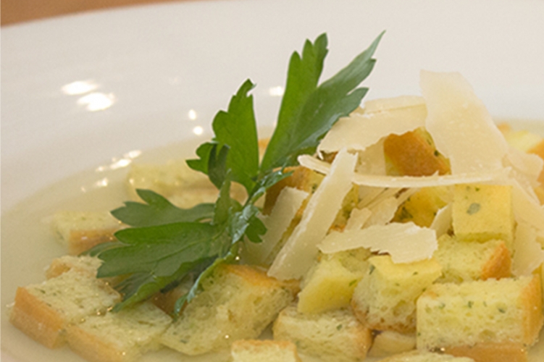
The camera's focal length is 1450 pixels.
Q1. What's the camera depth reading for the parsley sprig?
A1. Around 26.5 cm.

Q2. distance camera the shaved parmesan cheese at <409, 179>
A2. I'd say 25.5 cm.

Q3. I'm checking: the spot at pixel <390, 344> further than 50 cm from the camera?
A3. no

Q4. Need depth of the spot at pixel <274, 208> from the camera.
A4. Around 25.8 cm.

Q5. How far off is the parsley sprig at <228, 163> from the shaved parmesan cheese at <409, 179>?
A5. About 3.5 cm.

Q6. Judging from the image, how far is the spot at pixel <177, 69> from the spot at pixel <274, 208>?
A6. Close to 9.4 cm.

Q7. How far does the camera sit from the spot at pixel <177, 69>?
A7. Somewhere near 34.2 cm.

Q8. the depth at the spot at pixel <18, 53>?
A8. It's 32.7 cm away.

